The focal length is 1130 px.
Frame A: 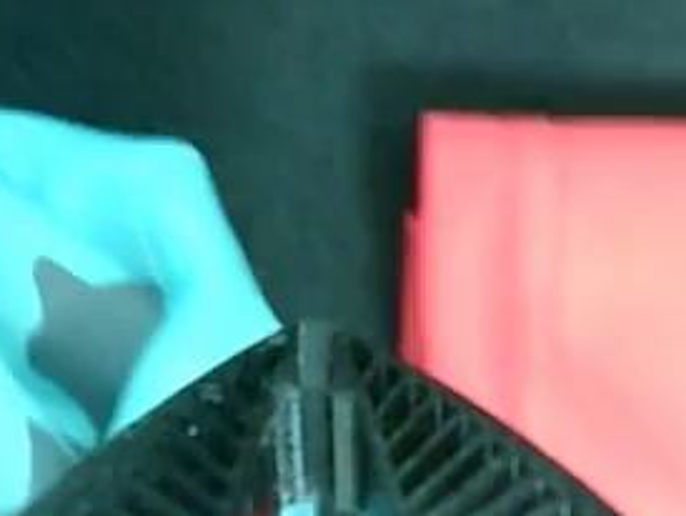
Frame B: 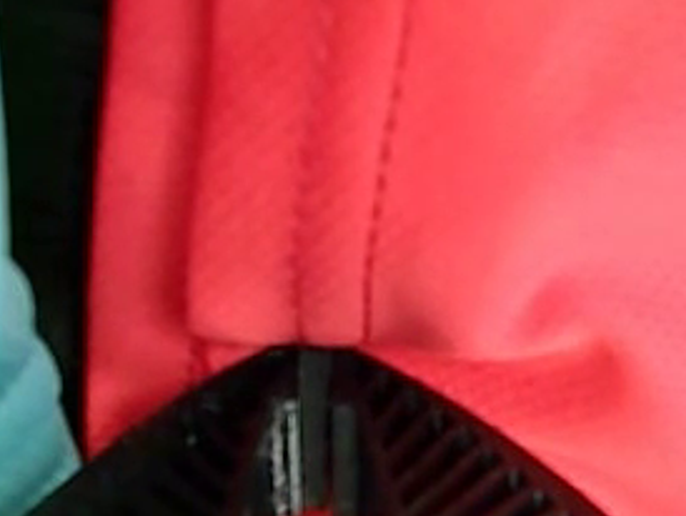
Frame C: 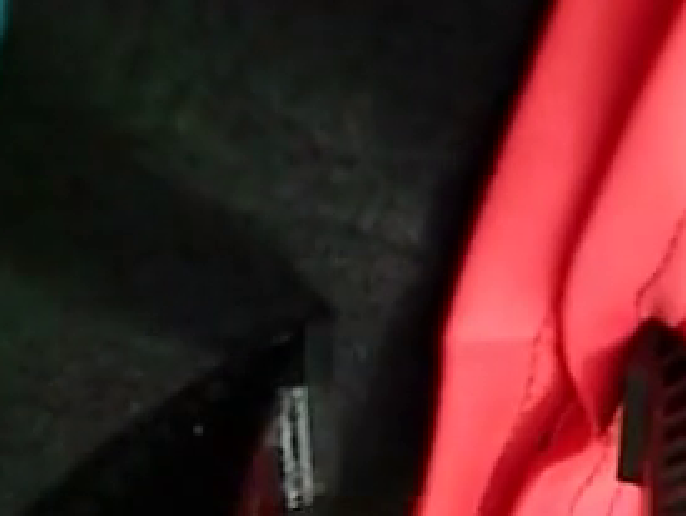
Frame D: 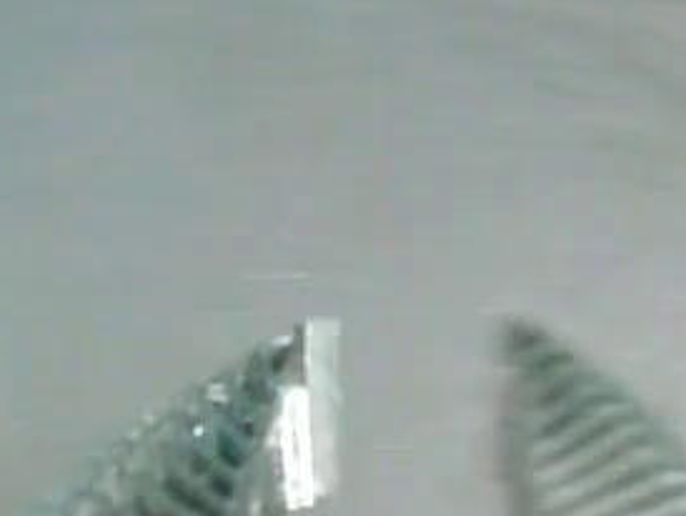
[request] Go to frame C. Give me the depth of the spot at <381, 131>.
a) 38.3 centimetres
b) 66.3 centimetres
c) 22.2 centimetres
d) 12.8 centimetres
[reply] d)
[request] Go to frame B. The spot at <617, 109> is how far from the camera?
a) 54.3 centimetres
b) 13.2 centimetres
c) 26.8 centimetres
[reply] b)
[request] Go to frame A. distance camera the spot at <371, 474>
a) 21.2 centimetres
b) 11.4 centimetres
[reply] b)
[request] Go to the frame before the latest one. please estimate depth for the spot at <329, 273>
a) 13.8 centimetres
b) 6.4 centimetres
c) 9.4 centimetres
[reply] a)
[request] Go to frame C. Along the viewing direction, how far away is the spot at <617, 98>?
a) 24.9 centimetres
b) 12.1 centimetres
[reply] b)
